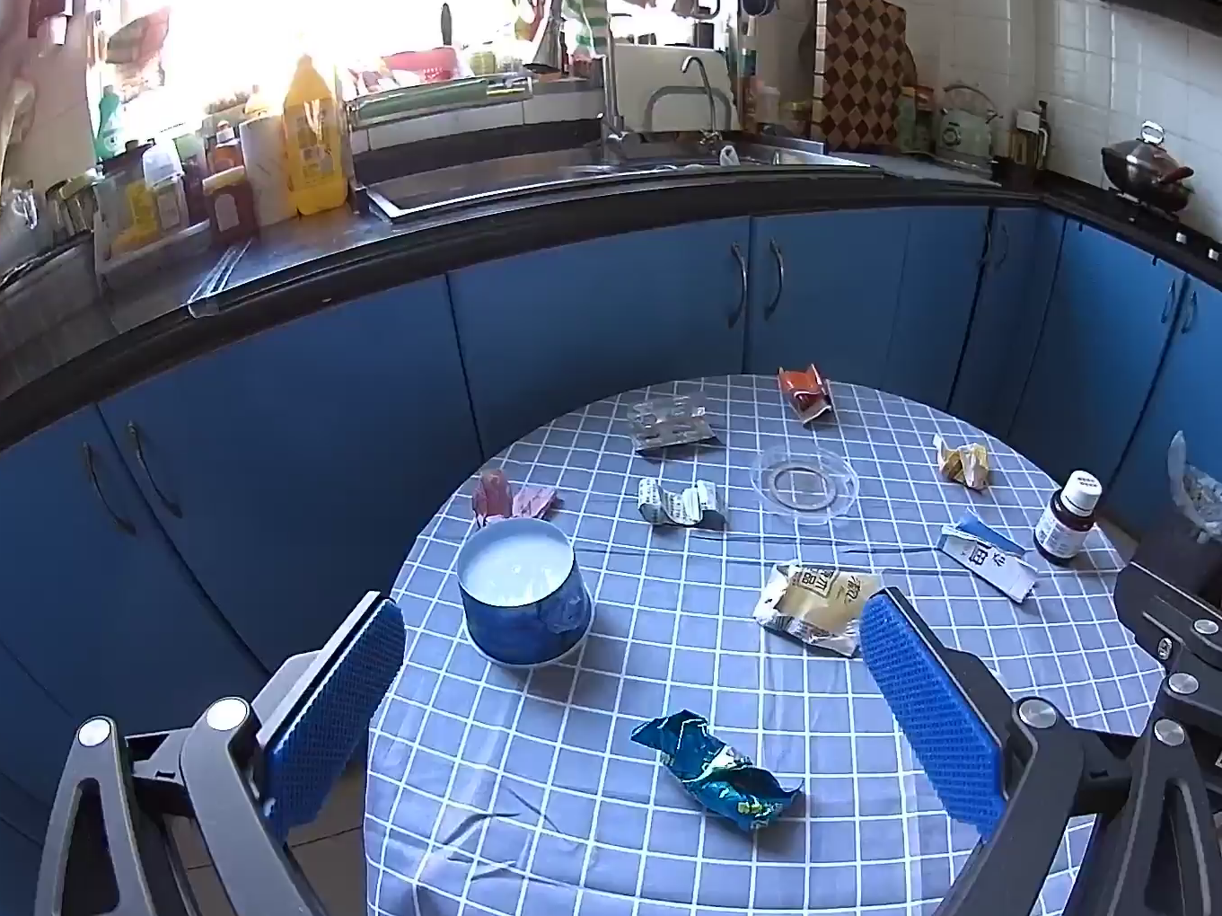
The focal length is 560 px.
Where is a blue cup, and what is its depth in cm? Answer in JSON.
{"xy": [521, 585], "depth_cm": 29.6}
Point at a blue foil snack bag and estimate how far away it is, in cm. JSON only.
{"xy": [725, 780], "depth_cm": 22.6}
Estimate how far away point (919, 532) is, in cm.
38.2
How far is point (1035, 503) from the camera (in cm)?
39.6
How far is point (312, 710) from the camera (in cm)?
7.1
